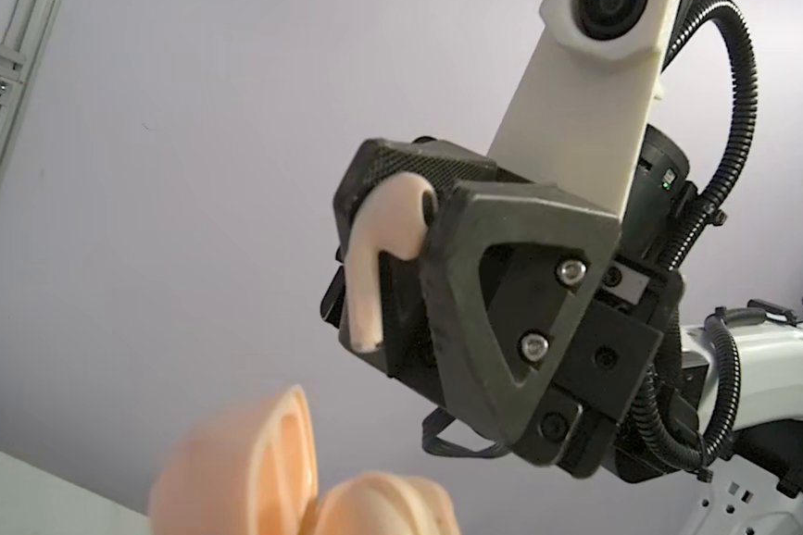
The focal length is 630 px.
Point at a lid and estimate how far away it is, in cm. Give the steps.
Position in the image: (232, 496)
Edges: (153, 486), (305, 517)
Size in the image = √((305 − 153)² + (517 − 486)²) = 155 px
Physical size ≈ 2.0 cm
Depth = focal length × physical size / size in the image = 630 × 2.0 / 155 = 8.1 cm
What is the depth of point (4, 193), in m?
0.76
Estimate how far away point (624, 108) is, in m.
0.19
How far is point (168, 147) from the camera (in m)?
0.75
